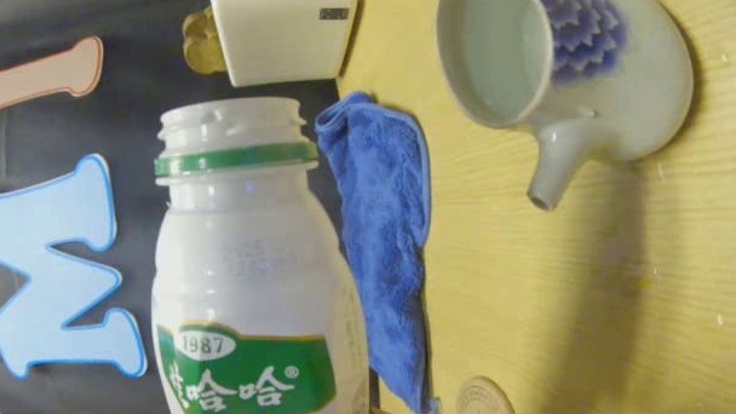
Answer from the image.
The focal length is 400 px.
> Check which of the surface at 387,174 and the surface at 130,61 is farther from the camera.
The surface at 130,61 is deeper.
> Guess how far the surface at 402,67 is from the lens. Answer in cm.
Maybe 37.1 centimetres.
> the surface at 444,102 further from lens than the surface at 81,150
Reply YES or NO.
NO
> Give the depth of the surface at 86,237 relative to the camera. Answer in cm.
Roughly 51.7 centimetres from the viewpoint.
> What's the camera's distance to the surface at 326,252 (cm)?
Its depth is about 9.4 centimetres.
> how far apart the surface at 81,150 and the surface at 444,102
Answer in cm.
I'd say 59.1 centimetres.
